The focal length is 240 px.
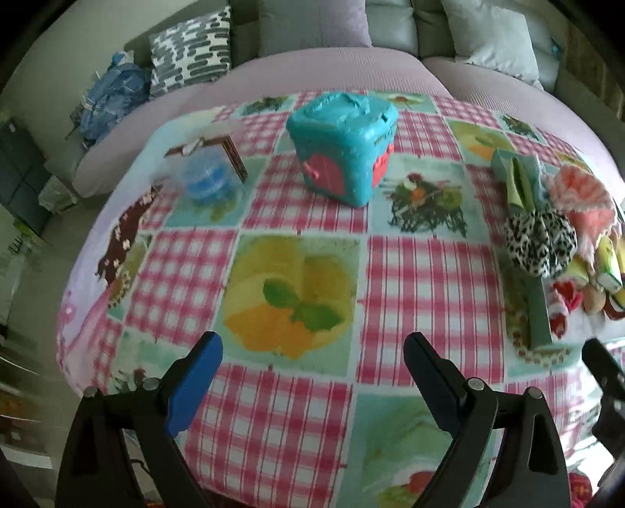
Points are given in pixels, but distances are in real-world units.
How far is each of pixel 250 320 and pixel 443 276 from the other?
0.16 m

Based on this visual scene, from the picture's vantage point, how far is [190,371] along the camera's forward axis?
0.255 ft

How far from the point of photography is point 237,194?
0.846 feet

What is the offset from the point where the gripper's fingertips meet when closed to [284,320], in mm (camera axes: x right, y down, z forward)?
(-21, 5, 51)

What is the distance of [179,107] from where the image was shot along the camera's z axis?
22.30 inches

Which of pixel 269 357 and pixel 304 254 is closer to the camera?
pixel 269 357

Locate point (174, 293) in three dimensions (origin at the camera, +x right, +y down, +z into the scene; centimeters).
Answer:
(-13.7, 2.4, 21.0)

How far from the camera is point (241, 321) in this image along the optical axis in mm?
186

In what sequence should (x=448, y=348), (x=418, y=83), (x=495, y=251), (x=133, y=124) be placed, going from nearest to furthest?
1. (x=448, y=348)
2. (x=495, y=251)
3. (x=418, y=83)
4. (x=133, y=124)

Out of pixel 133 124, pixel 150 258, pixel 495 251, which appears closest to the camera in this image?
pixel 495 251

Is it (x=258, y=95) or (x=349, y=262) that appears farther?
(x=258, y=95)

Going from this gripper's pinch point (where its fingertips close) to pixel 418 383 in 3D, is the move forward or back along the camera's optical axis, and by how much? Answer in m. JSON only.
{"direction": "back", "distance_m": 0.039}

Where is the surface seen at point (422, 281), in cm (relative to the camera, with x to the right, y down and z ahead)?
(8.9, 1.0, 17.7)

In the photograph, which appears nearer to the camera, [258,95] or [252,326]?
[252,326]

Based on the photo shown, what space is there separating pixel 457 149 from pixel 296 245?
0.808 feet

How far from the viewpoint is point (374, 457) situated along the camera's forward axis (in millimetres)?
122

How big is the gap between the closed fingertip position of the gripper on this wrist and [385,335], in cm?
6.5

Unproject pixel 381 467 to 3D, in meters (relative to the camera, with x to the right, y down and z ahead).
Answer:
(0.048, 0.135, 0.117)

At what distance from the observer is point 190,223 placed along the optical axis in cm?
25.0

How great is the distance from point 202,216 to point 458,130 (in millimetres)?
372

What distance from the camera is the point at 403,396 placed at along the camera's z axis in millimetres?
140

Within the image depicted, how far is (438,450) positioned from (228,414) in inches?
6.17

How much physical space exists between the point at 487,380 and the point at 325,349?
131 mm

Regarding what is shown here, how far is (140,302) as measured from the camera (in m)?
0.21

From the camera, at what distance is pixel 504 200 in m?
0.20

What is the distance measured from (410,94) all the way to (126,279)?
0.53 metres

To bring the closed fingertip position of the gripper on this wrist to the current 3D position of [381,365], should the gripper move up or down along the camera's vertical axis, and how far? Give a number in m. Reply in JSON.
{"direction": "down", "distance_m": 0.033}
